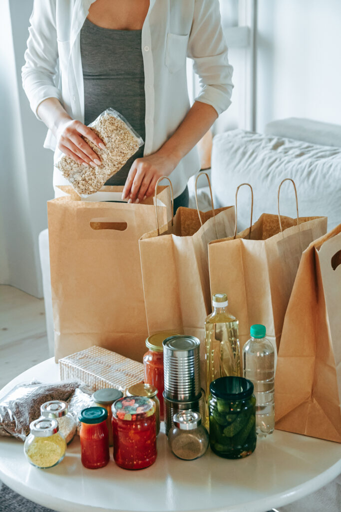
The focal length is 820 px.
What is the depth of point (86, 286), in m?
1.82
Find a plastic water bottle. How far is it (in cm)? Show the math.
Pixel: (261, 376)
Edges: (256, 324), (266, 434)
Size in the image = √((266 - 256)² + (434 - 324)²) = 110 px
True size ≈ 21.5 cm
Depth = focal length · true size / size in the image = 820 · 21.5 / 110 = 160.3 cm
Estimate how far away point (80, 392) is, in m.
1.62
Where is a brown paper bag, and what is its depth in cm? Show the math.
Pixel: (181, 270)
Edges: (167, 329), (204, 173)
Size in the image = √((204 - 167)² + (329 - 173)²) = 160 px
True size ≈ 33.0 cm
Depth = focal length · true size / size in the image = 820 · 33.0 / 160 = 169.1 cm
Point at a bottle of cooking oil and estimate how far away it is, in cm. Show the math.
Pixel: (221, 342)
Edges: (207, 397), (221, 293)
Size in the image = √((221 - 207)² + (397 - 293)²) = 105 px
True size ≈ 20.5 cm
Depth = focal length · true size / size in the image = 820 · 20.5 / 105 = 160.1 cm
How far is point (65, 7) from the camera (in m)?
2.00
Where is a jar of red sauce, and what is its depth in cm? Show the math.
Pixel: (155, 364)
Edges: (156, 332), (162, 420)
Size in the image = √((162 - 156)² + (420 - 332)²) = 88 px
True size ≈ 17.5 cm
Depth = focal length · true size / size in the image = 820 · 17.5 / 88 = 163.1 cm
